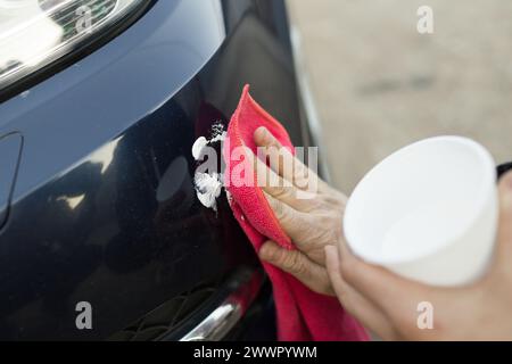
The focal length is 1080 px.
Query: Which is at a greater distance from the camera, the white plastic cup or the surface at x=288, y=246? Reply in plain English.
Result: Depth comparison of the white plastic cup and the surface at x=288, y=246: the farther is the surface at x=288, y=246.
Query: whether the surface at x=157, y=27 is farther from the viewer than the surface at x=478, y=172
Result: Yes
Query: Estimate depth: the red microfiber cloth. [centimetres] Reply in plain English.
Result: The distance from the camera to the red microfiber cloth is 78.5 cm.
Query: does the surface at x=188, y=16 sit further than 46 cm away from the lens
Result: Yes
